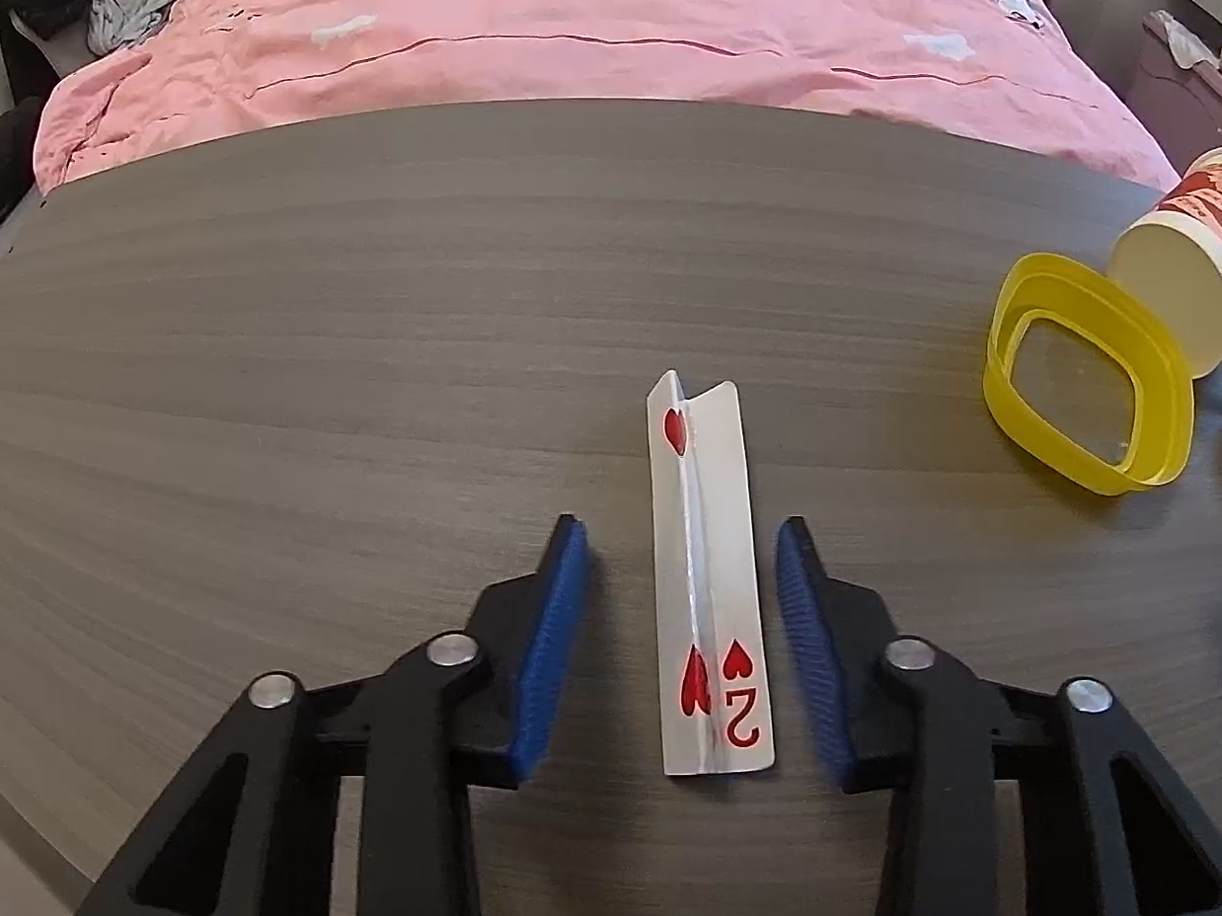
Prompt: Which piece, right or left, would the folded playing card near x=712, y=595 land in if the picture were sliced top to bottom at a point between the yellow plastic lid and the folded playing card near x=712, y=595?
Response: left

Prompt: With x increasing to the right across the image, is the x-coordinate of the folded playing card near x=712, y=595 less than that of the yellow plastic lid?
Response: yes

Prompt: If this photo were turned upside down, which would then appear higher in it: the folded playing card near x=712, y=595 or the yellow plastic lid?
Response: the folded playing card

